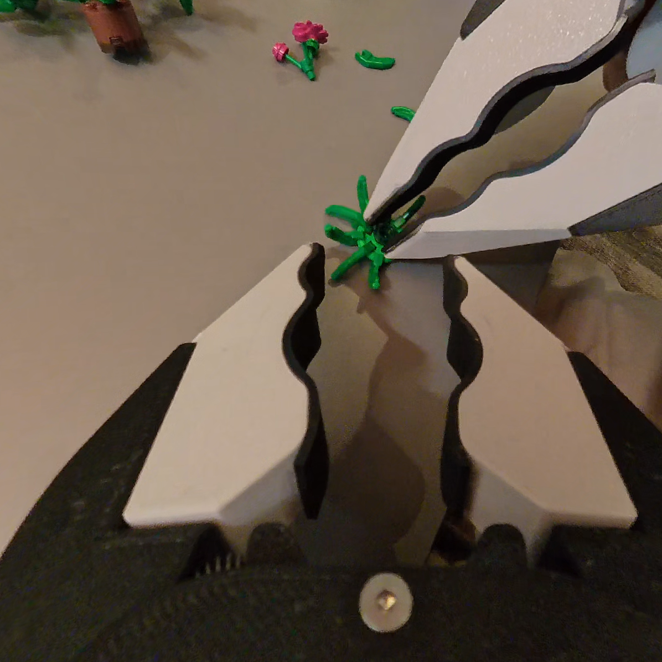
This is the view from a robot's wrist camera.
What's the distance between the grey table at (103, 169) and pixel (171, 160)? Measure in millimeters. 21 mm
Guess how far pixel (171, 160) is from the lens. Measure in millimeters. 165 mm
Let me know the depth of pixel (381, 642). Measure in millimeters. 50 mm
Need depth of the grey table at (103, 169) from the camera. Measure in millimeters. 159 mm
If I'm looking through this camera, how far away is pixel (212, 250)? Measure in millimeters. 157 mm
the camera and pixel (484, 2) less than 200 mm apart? Yes
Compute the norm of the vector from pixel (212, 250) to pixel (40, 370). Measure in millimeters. 59 mm
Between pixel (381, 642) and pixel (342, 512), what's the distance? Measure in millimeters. 91 mm
